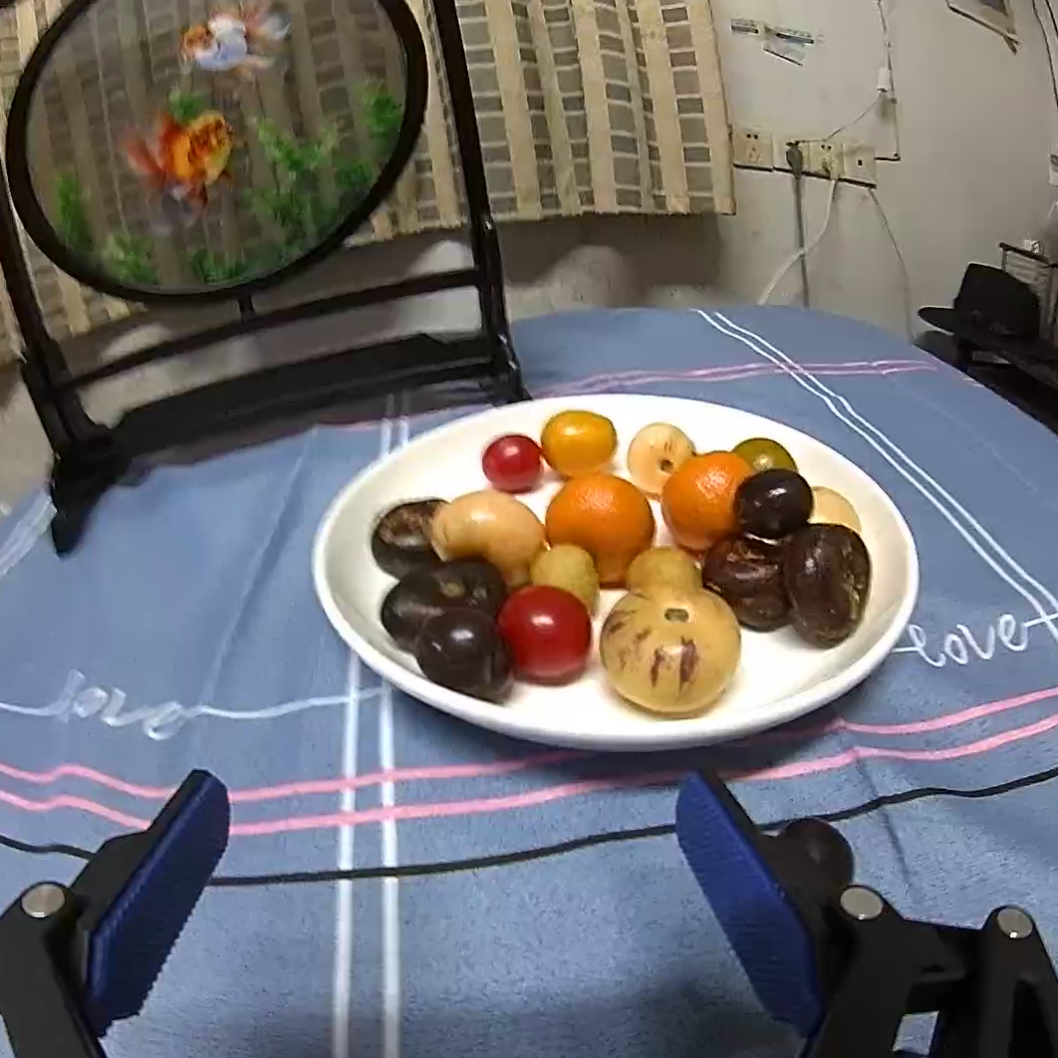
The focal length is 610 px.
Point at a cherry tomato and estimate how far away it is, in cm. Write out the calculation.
Pixel: (547, 628)
Endpoints: (544, 586), (544, 680)
Span in the image = 680 - 586 = 94 px
Physical span ≈ 3.1 cm
Depth = focal length · physical span / span in the image = 610 · 3.1 / 94 = 20.1 cm
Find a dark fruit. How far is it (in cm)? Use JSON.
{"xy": [824, 556], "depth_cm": 18.2}
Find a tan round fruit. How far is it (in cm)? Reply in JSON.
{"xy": [668, 651], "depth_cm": 17.1}
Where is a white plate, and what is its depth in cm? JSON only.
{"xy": [785, 677], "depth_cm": 19.1}
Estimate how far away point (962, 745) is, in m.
0.156
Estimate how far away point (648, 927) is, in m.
0.143
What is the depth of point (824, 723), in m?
0.180
